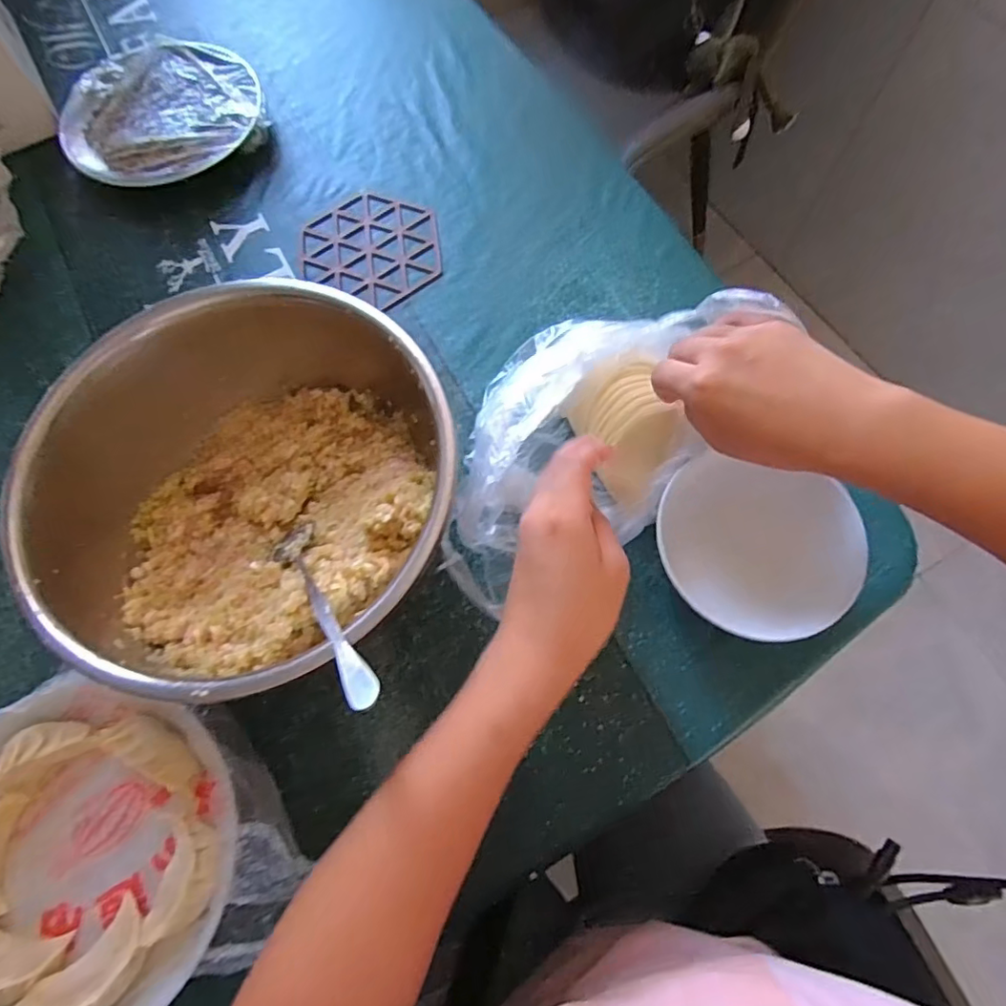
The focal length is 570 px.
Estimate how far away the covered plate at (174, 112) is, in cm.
56.3
